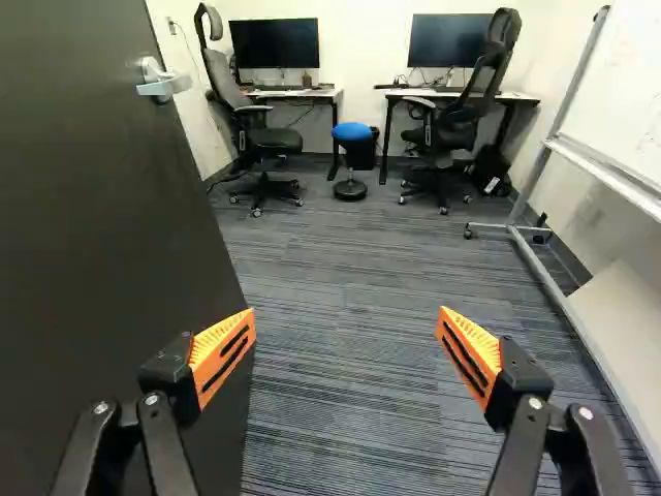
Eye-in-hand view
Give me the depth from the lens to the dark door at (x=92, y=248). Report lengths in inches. Around 13.8 in.
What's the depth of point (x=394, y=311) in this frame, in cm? Around 125.7 cm.
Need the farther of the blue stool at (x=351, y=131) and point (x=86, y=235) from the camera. The blue stool at (x=351, y=131).
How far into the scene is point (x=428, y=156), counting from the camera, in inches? Around 78.5 in.
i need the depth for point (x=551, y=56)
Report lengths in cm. Around 182.7 cm.
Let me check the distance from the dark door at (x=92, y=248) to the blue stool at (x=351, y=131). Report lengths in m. Around 1.791 m.
